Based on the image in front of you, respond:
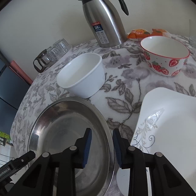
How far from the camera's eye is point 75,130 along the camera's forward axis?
0.178 m

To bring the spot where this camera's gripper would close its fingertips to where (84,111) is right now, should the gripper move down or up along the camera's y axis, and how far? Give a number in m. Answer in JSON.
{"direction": "up", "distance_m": 0.023}

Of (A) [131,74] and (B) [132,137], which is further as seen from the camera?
(A) [131,74]

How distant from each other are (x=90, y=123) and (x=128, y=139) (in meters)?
0.078

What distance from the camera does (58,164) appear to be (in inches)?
2.37

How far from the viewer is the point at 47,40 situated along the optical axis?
1.789 ft

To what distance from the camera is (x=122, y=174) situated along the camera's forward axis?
81 mm

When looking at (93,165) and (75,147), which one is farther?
(93,165)

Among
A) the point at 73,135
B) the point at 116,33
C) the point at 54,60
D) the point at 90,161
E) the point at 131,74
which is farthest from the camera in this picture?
the point at 54,60

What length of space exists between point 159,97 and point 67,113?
190 millimetres

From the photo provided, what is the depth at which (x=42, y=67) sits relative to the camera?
0.487 metres

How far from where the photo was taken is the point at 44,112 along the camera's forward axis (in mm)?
206

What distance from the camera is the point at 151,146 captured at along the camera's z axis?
103 mm

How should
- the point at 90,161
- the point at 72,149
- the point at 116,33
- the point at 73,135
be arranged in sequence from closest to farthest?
the point at 72,149
the point at 90,161
the point at 73,135
the point at 116,33

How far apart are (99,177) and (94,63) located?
241mm

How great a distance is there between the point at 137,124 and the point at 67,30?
0.638 meters

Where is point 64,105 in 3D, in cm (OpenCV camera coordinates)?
(-7.5, 1.6, 19.8)

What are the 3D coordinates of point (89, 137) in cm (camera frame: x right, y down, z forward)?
(-1.0, 4.4, 9.8)

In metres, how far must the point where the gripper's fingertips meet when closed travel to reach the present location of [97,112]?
0.031

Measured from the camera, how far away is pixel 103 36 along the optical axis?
0.943 ft

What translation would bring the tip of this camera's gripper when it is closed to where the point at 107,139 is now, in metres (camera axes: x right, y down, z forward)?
(0.007, 0.005, -0.016)

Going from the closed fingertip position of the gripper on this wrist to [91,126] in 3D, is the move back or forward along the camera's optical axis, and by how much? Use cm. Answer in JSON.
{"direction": "forward", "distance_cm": 4.3}

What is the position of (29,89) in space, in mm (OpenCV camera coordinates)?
(-447, -65, 487)

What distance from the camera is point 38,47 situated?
24.57 inches

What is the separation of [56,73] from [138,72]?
1.160 ft

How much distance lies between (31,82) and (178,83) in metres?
1.697

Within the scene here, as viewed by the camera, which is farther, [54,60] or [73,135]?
[54,60]
